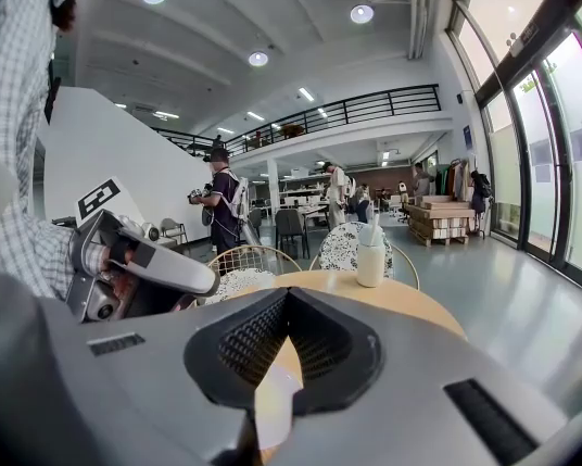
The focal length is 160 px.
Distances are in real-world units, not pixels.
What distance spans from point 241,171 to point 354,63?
492.5 cm

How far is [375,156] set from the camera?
4782 millimetres

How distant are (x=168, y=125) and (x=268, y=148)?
3900mm

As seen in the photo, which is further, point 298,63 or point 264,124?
point 264,124

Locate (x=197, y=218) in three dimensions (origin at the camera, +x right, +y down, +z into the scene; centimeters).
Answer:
(-229.7, -29.7, 368.8)

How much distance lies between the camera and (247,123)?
4986mm

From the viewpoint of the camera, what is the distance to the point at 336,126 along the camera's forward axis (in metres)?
3.741

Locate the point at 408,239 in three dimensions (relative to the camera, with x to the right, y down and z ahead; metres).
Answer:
(2.267, 0.185, 2.809)

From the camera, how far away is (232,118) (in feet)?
15.672

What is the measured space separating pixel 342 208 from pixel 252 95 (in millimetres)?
4447

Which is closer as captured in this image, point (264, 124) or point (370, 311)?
point (370, 311)

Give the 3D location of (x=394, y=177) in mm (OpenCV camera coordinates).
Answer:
(3653, -1842, 4977)

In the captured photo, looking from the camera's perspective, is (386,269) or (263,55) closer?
(386,269)

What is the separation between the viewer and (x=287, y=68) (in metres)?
3.126

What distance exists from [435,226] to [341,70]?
4524 mm

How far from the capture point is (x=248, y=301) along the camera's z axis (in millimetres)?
89

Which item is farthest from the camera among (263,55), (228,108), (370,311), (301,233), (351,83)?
(228,108)

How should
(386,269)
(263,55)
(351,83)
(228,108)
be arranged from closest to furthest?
(386,269) < (263,55) < (351,83) < (228,108)

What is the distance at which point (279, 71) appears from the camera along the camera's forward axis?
3.189 metres

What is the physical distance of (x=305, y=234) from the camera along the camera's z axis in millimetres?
2538

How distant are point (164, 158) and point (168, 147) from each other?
285mm

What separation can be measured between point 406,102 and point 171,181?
5.981 m

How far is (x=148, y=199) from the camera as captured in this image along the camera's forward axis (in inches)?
98.95
